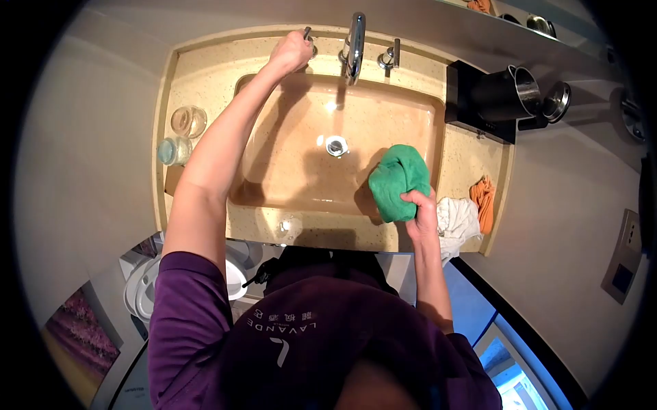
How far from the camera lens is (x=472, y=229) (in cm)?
52.4

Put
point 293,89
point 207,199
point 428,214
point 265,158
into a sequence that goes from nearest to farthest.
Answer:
point 207,199 < point 428,214 < point 293,89 < point 265,158

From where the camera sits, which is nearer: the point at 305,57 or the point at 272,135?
the point at 305,57

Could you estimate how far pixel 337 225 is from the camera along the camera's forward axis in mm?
544

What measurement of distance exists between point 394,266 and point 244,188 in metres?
1.255

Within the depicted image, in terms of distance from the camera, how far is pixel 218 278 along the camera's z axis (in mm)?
186

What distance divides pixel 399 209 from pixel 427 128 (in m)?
0.361

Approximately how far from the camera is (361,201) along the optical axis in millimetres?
627

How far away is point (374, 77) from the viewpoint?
45.1 cm

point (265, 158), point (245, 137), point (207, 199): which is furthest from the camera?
point (265, 158)

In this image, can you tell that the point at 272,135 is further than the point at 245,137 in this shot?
Yes

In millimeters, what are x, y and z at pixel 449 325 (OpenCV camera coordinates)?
(243, 254, 345)

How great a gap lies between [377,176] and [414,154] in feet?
0.306

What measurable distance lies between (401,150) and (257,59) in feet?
1.410

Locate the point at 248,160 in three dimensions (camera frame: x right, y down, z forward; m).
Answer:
(-0.266, -0.138, 0.597)

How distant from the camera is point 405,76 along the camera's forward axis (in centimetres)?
44.8

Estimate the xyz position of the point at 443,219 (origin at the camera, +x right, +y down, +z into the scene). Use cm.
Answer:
(30.4, 4.0, 53.4)

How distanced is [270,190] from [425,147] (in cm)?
49.7

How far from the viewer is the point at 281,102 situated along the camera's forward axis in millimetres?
556

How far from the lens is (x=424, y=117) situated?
58.4 cm

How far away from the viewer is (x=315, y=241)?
0.554 metres

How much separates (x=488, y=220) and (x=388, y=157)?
0.394 metres

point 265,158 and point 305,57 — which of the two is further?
point 265,158
